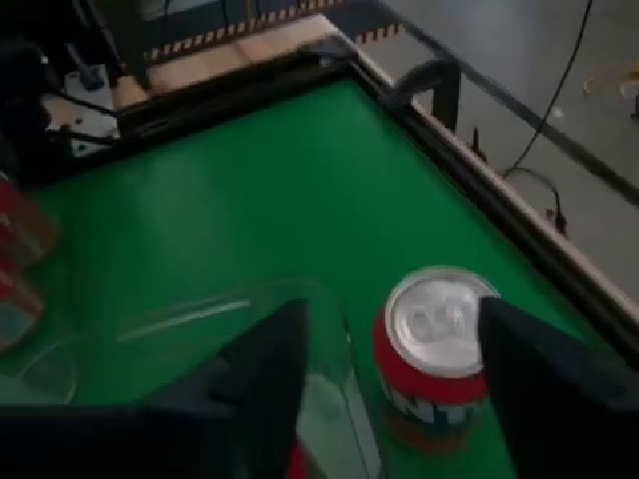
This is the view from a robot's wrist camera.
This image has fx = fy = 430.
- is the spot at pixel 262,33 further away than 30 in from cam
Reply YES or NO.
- NO
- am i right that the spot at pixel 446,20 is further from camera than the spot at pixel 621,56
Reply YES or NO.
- YES
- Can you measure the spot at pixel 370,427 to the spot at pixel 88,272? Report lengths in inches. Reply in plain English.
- Going straight from the spot at pixel 370,427 to the spot at pixel 88,272 covers 11 in.
